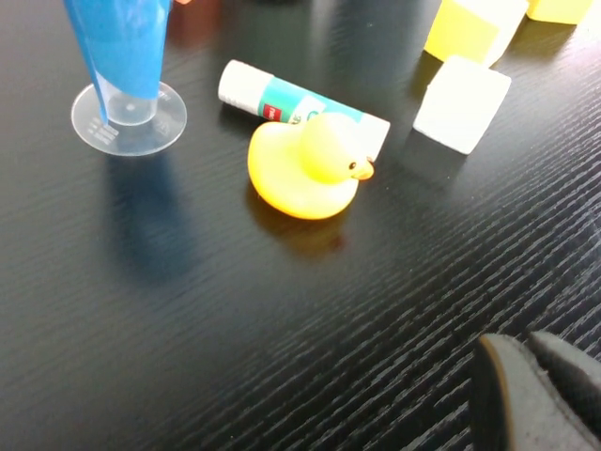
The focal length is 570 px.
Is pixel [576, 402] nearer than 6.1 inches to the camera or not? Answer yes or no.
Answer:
Yes
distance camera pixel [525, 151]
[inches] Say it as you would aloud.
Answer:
Twelve inches
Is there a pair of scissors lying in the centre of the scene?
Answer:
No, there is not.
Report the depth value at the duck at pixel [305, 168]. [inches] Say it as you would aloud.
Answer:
Nine inches
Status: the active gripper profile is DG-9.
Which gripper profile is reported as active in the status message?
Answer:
DG-9
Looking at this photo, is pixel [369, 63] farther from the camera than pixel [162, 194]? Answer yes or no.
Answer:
Yes
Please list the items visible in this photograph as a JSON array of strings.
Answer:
["yellow rubber duck", "glue stick", "blue object with a clear round base", "white block", "yellow blocks", "dark tabletop", "grey gripper"]
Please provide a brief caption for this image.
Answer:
A yellow rubber duck sits beside a glue stick on a dark, wood-grained surface.
